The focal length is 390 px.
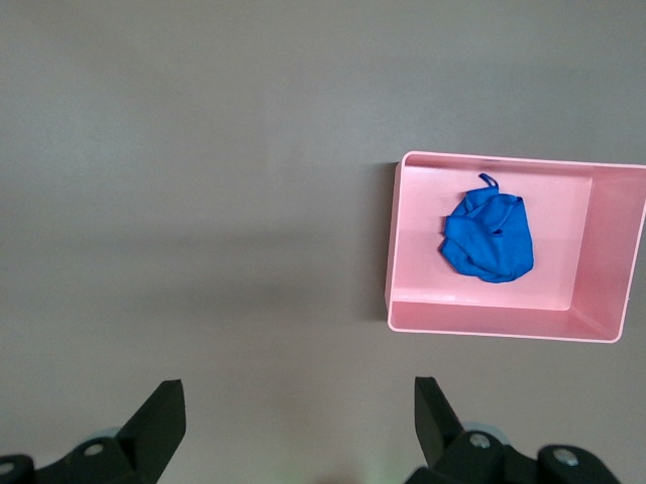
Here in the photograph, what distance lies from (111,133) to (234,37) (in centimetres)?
23.7

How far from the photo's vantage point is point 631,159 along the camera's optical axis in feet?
1.923

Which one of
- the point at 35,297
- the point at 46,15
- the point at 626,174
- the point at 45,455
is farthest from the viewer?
the point at 45,455

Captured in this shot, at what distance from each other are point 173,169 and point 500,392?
0.649 meters

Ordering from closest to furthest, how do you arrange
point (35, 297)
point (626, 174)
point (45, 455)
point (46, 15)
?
point (626, 174), point (46, 15), point (35, 297), point (45, 455)

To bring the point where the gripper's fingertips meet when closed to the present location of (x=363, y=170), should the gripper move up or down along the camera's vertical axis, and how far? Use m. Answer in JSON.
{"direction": "up", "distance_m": 0.171}

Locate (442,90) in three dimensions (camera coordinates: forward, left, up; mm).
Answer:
(573, -173, 226)

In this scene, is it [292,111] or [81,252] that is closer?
[292,111]

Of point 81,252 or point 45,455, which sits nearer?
point 81,252

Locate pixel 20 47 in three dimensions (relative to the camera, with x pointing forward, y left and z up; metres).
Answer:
(0.571, 0.449, 0.289)

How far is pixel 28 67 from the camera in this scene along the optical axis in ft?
1.890

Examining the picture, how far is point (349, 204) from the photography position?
605 mm

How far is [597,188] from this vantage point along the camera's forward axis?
1.916ft

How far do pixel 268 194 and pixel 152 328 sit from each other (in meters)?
0.299

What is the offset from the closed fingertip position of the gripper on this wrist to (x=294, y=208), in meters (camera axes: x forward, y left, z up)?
(0.444, 0.038, 0.115)

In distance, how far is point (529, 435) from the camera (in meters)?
0.673

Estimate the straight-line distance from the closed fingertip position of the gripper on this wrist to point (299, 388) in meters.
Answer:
0.535

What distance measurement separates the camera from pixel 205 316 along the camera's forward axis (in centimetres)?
64.3

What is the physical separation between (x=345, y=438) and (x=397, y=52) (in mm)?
633

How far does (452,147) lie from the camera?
0.588 meters

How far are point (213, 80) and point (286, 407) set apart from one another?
0.543 meters

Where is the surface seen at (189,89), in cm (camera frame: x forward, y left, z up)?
(57.8, 20.3, 23.0)

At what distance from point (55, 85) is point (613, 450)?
3.577ft

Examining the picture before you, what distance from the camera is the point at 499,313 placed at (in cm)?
60.8

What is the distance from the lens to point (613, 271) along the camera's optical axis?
1.788ft

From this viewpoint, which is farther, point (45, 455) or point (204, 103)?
point (45, 455)

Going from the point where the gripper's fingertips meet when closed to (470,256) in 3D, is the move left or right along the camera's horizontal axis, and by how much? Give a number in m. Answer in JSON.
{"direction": "right", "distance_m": 0.228}
